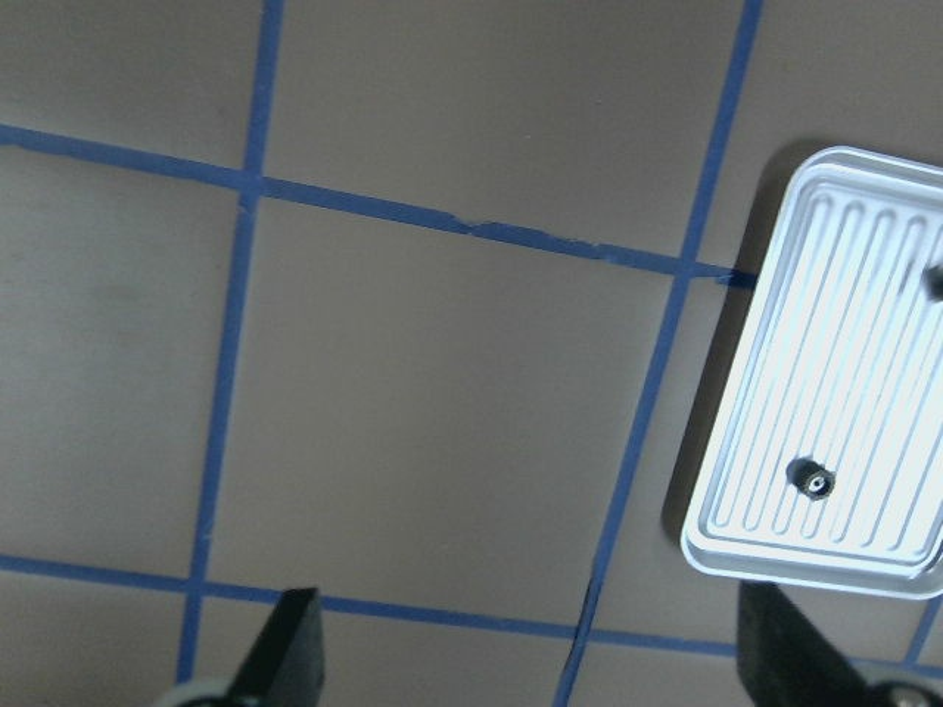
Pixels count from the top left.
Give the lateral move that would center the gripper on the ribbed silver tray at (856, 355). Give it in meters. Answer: right by 0.216 meters
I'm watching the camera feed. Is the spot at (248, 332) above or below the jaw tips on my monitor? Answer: above
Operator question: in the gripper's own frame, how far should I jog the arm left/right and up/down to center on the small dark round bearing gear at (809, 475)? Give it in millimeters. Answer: right by 191 millimeters / down by 44 millimeters
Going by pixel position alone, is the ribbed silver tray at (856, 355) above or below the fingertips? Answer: above
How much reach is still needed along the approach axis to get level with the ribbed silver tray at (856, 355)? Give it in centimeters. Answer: around 25.4 centimeters
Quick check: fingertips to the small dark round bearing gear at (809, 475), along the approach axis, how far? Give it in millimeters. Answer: around 253 millimeters
